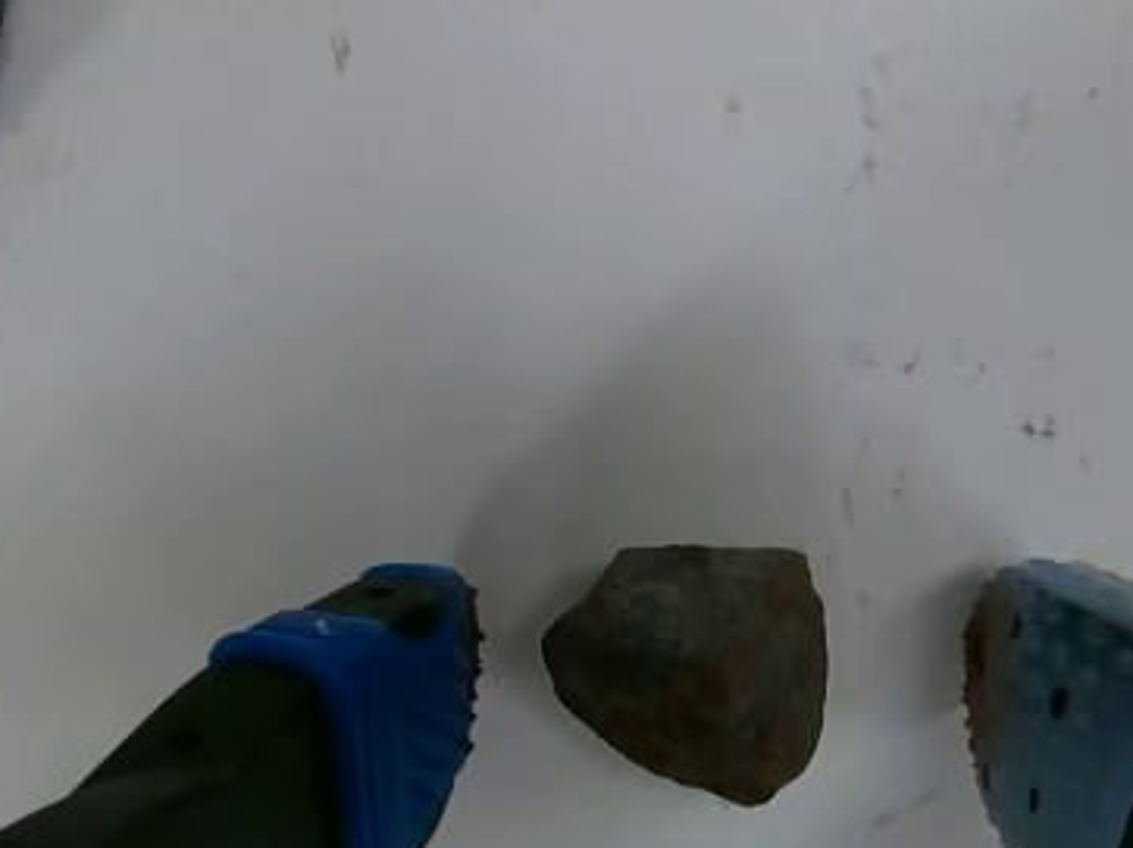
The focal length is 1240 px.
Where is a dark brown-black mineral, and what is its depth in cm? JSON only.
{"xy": [690, 658], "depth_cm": 10.4}
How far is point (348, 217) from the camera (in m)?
0.10
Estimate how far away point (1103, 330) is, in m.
0.11
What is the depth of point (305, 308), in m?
0.11
